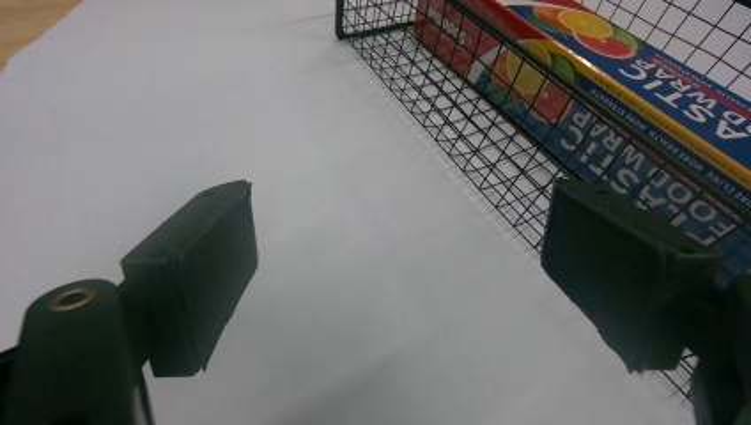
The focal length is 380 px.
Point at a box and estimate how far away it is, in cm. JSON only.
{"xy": [689, 117], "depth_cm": 16.8}
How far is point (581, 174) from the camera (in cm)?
21.3
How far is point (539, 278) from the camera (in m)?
0.174
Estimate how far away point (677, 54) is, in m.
0.328
